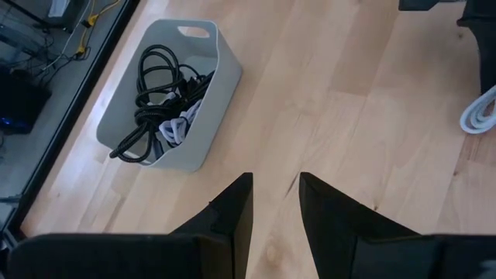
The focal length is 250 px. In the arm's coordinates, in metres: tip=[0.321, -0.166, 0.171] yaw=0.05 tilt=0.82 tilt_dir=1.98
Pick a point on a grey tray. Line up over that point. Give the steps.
Grey tray: at (167, 101)
Spot straight below the gripper: (321, 223)
Gap right in the picture ~ -0.182 m
Gap up in the picture ~ 0.162 m
Picture right, in the arm's axes = (cos(yaw), sin(yaw)) = (cos(0.05), sin(0.05)) = (0.999, 0.050)
Picture up, in the arm's axes = (-sin(yaw), cos(yaw)) = (-0.050, 0.999)
Move = gap right * picture right + gap up * picture up = -0.182 * (0.999, 0.050) + 0.162 * (-0.050, 0.999) = (-0.190, 0.153) m
Goal = tip + move = (0.321, -0.166) + (-0.190, 0.153) = (0.131, -0.013) m
Distance to move = sqrt((-0.190)**2 + 0.153**2) = 0.244 m
Lined up before the move (within 0.02 m)? 0.244 >= 0.02, so no
